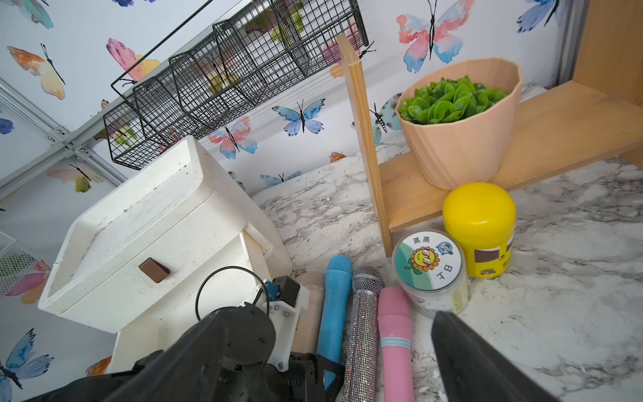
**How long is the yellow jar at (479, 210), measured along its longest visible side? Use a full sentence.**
Tip to tip, the yellow jar at (479, 210) measures about 4.8 inches.

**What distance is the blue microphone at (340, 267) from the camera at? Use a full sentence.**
The distance from the camera to the blue microphone at (340, 267) is 14.7 inches.

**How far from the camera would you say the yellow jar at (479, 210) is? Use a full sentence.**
The distance between the camera and the yellow jar at (479, 210) comes out to 10.1 inches.

